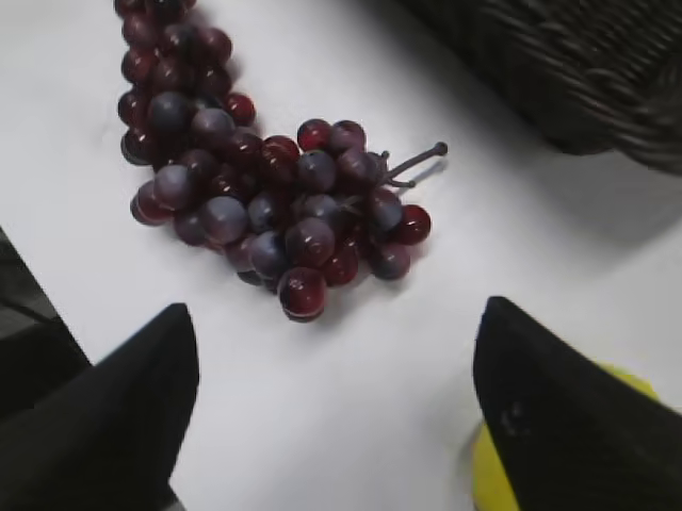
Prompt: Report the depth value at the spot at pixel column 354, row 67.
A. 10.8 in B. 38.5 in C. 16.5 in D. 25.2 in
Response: A

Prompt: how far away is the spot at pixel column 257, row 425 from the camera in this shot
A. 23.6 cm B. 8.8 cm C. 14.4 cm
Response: A

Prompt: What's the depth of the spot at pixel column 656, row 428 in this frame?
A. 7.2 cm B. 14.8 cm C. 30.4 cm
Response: A

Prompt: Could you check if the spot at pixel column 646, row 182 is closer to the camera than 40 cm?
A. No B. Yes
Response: B

